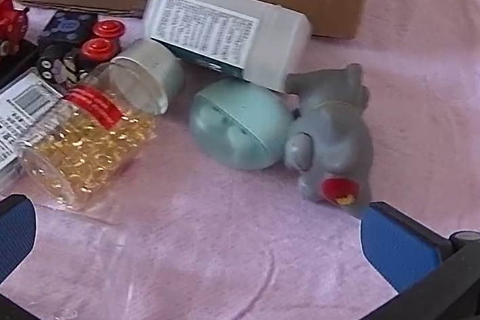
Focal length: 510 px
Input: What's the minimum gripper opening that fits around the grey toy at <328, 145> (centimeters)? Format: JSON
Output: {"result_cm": 3.8}
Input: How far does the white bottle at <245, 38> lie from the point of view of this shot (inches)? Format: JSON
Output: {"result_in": 10.1}
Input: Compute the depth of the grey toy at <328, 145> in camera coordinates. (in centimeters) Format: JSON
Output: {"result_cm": 21.9}
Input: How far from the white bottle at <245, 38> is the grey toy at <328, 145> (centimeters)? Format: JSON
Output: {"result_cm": 7.1}
